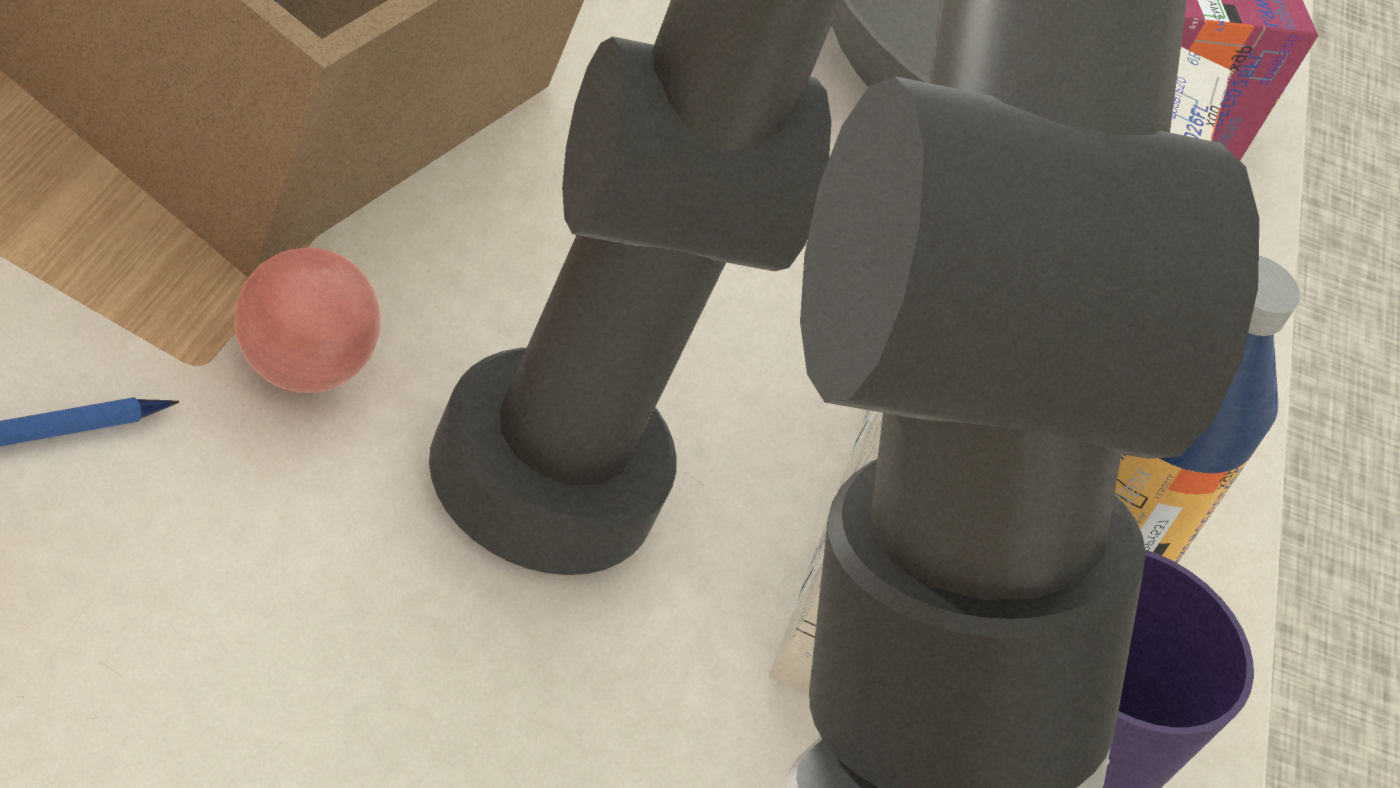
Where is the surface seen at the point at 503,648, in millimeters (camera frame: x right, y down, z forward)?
(-74, 96, 1292)

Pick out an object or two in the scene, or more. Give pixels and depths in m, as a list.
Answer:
- ball (307, 320): 1.302 m

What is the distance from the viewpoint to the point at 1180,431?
2.402ft

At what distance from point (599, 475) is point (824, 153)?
18.1 centimetres

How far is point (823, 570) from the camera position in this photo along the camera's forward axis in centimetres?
79.0

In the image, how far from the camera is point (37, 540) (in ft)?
4.109

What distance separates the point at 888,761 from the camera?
78.3 centimetres

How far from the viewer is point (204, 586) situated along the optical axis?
126.4cm

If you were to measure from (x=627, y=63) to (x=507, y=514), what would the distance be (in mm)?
202

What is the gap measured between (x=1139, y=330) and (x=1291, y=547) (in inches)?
69.02

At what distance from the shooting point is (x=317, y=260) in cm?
131.4

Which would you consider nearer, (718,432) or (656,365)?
(656,365)

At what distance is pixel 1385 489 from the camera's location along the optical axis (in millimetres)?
2506

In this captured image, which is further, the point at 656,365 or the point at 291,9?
the point at 291,9

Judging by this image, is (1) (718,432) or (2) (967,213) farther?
(1) (718,432)

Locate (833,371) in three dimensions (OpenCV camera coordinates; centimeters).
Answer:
(2.9, -0.5, 73.3)

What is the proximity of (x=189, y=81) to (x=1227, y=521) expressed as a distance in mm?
482

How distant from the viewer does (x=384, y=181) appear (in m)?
1.423
